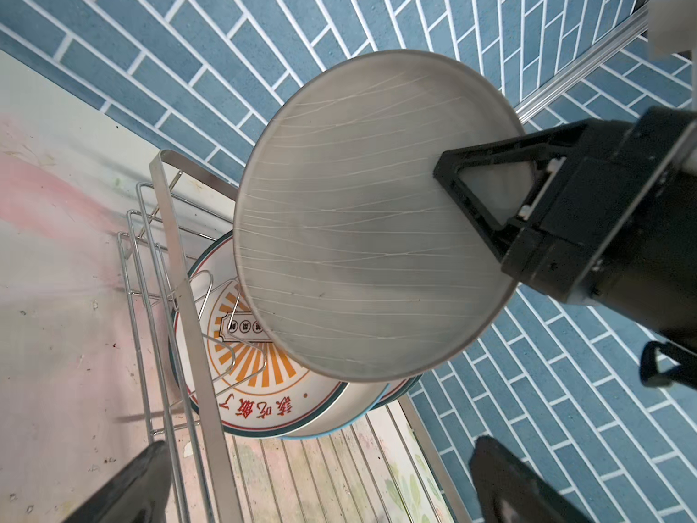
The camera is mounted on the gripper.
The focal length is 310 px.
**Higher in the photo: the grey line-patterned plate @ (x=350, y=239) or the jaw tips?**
the grey line-patterned plate @ (x=350, y=239)

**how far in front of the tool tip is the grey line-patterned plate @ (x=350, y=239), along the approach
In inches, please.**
5.8

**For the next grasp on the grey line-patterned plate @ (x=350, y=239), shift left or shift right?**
right

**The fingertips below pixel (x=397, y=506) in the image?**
no

